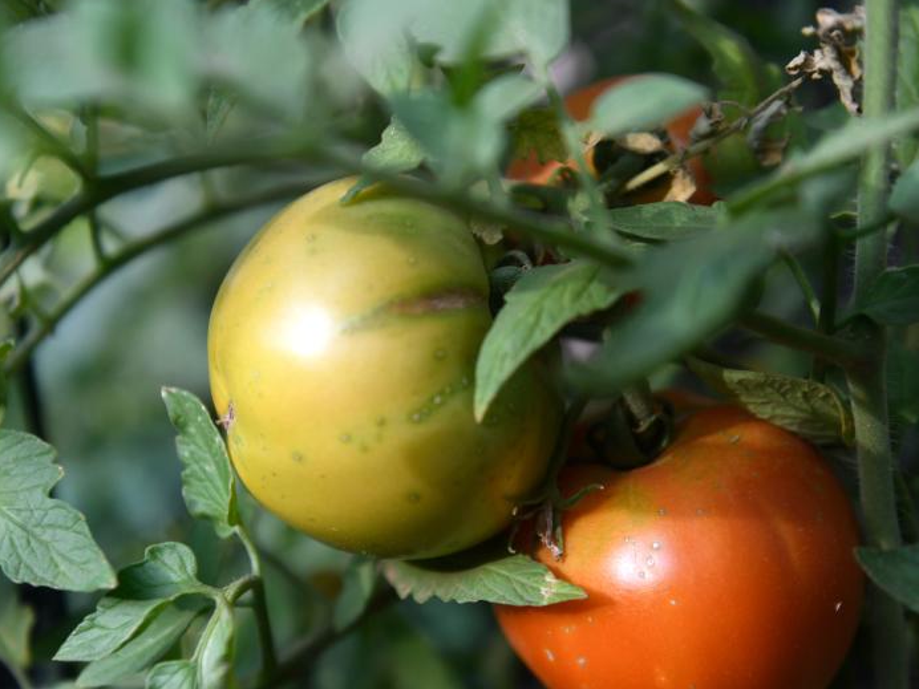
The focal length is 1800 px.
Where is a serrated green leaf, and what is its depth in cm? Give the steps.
Position in the image: (481, 583)
Endpoints: (385, 575), (584, 594)
Apparent size = sqrt((584 - 385)^2 + (594 - 575)^2) = 200 px
True size: about 3.8 cm
Distance from the camera = focal length * true size / apparent size = 1800 * 3.8 / 200 = 34.2 cm
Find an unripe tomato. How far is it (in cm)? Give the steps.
Position in the image: (371, 379)
Endpoints: (286, 209), (458, 548)
Apparent size = sqrt((458 - 286)^2 + (548 - 209)^2) = 380 px
True size: about 6.8 cm
Distance from the camera = focal length * true size / apparent size = 1800 * 6.8 / 380 = 32.2 cm
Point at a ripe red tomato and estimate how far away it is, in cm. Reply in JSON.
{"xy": [699, 592], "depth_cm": 33.4}
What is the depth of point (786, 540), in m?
0.339
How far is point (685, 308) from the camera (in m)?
0.244
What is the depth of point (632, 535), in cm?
33.9
